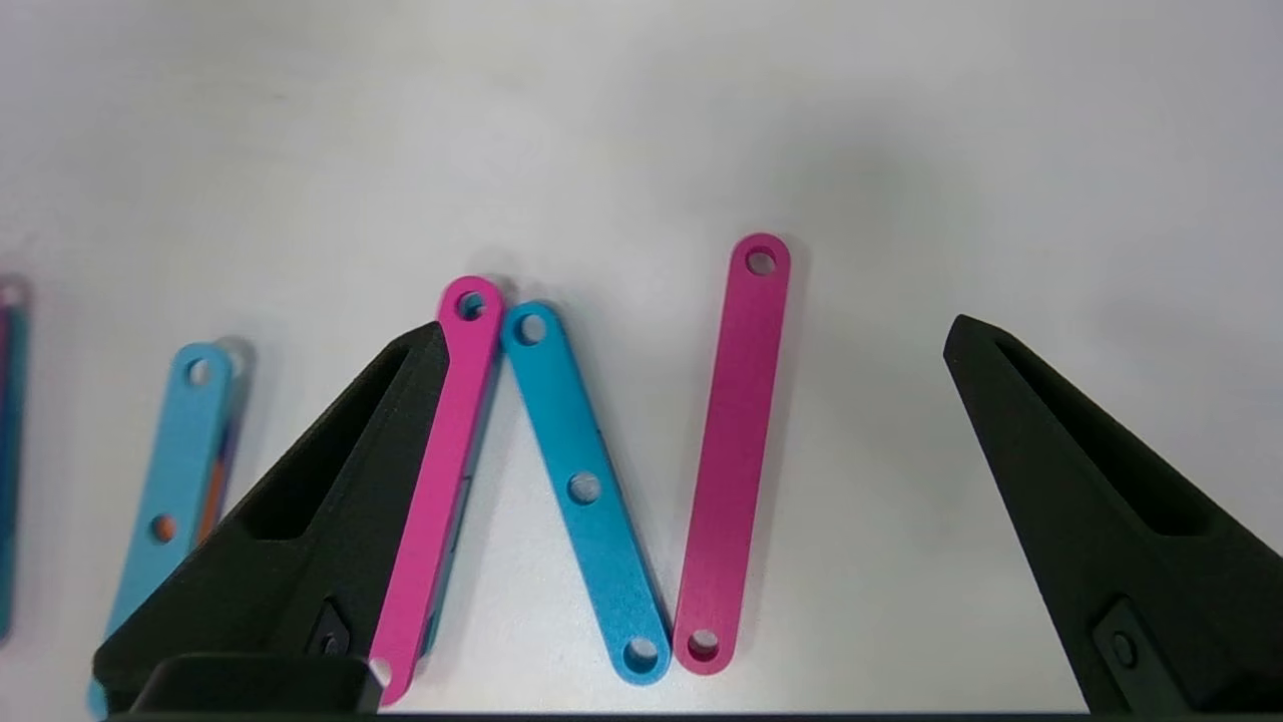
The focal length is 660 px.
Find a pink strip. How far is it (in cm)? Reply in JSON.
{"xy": [715, 570], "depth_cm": 18.6}
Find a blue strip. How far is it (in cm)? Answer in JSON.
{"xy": [612, 565], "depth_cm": 19.0}
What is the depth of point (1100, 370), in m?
0.186
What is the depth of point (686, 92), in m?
0.209
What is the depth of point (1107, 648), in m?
0.082
